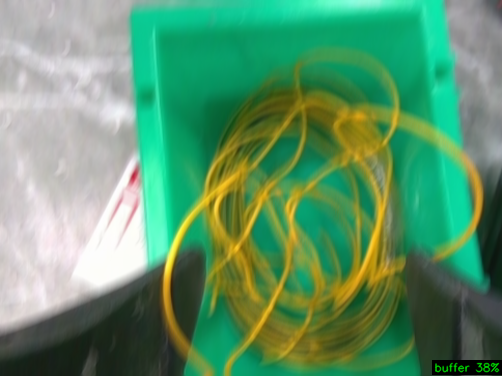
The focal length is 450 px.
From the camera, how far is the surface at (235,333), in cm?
22.6 cm

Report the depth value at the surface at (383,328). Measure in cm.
21.2 cm

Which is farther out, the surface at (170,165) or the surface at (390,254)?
the surface at (390,254)

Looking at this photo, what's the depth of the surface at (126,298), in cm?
10.1 cm

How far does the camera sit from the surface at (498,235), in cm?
20.0 cm

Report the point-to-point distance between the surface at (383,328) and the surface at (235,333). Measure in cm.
7.3 cm

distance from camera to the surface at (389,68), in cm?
19.3 cm

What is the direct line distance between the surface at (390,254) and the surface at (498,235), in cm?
5.3 cm

